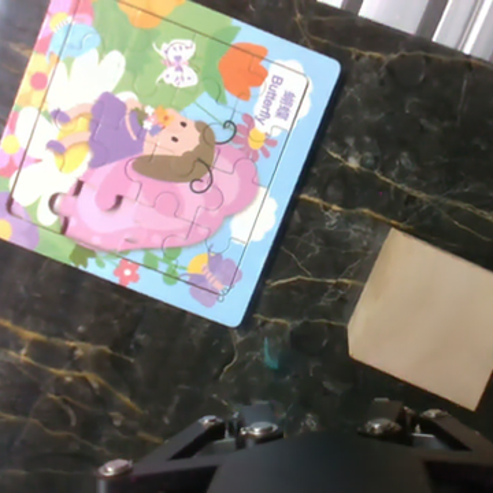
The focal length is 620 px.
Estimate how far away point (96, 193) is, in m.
0.32
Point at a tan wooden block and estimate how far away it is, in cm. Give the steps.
Pixel: (438, 308)
Edge pixels: (405, 381), (460, 259)
Apparent size = √((460 - 405)² + (381 - 259)²) = 134 px
True size ≈ 5.8 cm
Depth = focal length · true size / apparent size = 620 · 5.8 / 134 = 26.8 cm
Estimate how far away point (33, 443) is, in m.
0.34
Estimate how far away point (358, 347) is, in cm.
26.8
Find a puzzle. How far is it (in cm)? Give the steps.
Pixel: (170, 104)
Edge pixels: (19, 90), (291, 195)
Apparent size = √((291 - 19)² + (195 - 90)²) = 292 px
True size ≈ 14.9 cm
Depth = focal length · true size / apparent size = 620 · 14.9 / 292 = 31.6 cm
